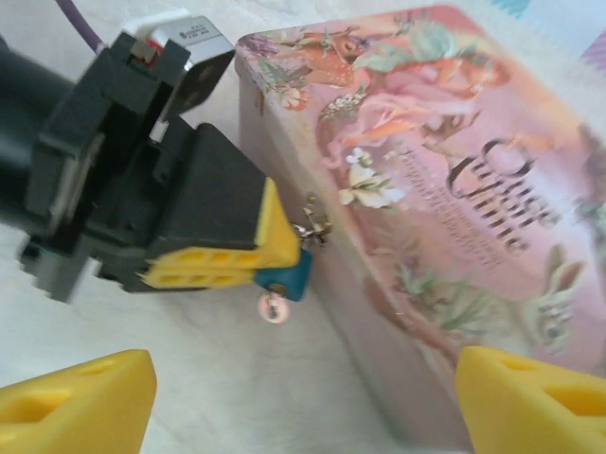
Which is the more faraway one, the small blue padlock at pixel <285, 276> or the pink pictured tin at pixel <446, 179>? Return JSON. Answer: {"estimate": "pink pictured tin"}
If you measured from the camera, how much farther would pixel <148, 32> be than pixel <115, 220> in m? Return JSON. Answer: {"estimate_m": 0.036}
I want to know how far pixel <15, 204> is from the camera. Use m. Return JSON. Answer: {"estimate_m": 0.114}
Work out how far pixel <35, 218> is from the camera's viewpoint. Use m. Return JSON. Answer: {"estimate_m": 0.117}
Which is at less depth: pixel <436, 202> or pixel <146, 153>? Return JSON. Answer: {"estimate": "pixel <146, 153>"}
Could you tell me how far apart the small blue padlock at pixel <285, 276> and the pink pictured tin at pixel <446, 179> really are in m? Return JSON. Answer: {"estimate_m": 0.102}
